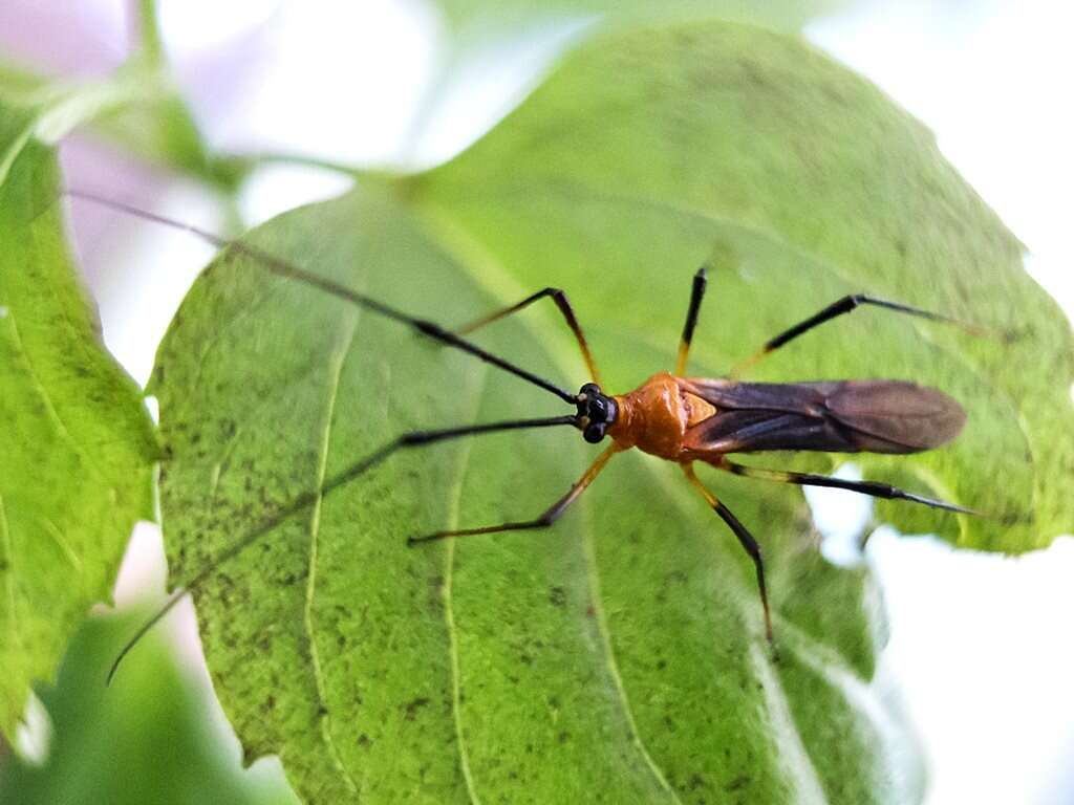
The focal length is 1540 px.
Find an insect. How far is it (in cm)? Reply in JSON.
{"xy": [654, 416], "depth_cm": 3.5}
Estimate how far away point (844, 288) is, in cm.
3.3
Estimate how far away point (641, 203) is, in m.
0.034
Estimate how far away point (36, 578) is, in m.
0.029
